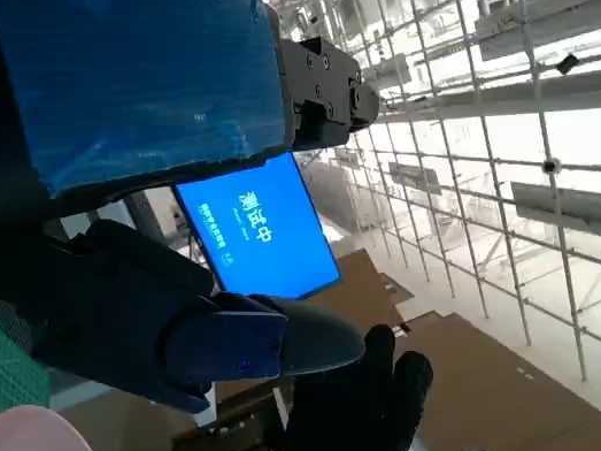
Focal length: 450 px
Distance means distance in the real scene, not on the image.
how far is it pixel column 524, row 153 to pixel column 461, row 413 Answer: They're about 1.87 m apart.
Measure how far pixel column 595, row 143 and pixel column 305, row 31 are from each other. Answer: ~3.41 m
Is it pixel column 366, row 283 or pixel column 531, row 22 that's farther from the camera? Answer: Pixel column 366, row 283 is the farther one.
Identify the one closer to the camera: pixel column 524, row 153 or pixel column 461, row 413. Answer: Pixel column 461, row 413 is closest.
What's the z-distance of pixel column 595, row 143 from the camera? Answer: Looks like 2.66 m.
